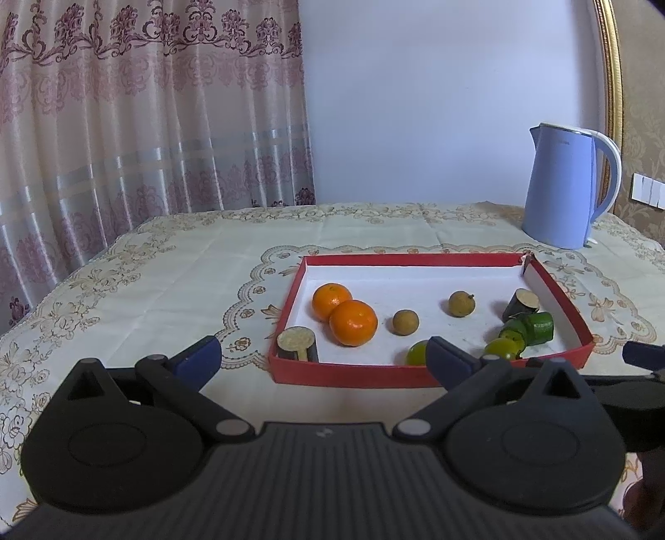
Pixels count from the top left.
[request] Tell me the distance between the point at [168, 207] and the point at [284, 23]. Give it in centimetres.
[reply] The distance is about 95.9 centimetres.
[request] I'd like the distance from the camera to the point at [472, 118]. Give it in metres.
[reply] Depth: 0.959 metres.
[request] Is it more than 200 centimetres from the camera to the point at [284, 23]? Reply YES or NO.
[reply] NO.
